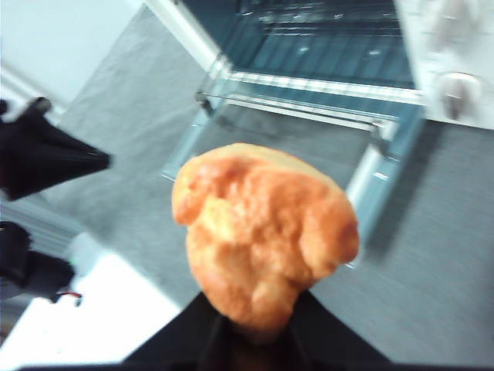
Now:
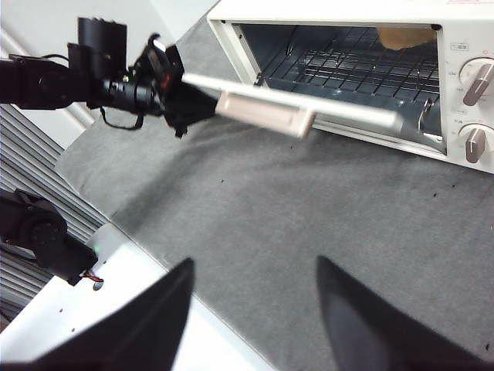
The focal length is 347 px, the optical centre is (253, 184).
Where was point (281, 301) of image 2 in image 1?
hidden
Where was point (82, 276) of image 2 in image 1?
[60, 293]
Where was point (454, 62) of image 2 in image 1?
[411, 0]
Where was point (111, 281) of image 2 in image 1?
[90, 295]
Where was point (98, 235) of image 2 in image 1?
[74, 246]
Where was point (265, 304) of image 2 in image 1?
hidden
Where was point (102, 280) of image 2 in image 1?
[80, 296]
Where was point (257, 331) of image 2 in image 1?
hidden
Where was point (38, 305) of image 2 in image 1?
[25, 327]
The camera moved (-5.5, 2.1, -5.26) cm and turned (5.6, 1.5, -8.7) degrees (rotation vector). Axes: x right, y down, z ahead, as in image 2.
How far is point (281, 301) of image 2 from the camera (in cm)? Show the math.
Match in image 1: hidden, so can't triangulate
Estimated depth ≈ 40.3 cm
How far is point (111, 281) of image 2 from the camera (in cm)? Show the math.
Match in image 1: (90, 295)
Lens distortion: small
With the camera's turn undone = (90, 295) rotated by (-5.6, -1.5, 8.7) degrees = (55, 307)
Disparity in x = 55 - 111 = -56 px
Pixels from centre = 55 - 253 = -198 px
Depth = (focal length · move right - pixels from centre · move ahead) / disparity = (347 · (-5.5) - (-198) · (-5.26)) / (-56) = (-1908.5 - 1041.48) / (-56) = -2949.98 / (-56) = 52.7 cm
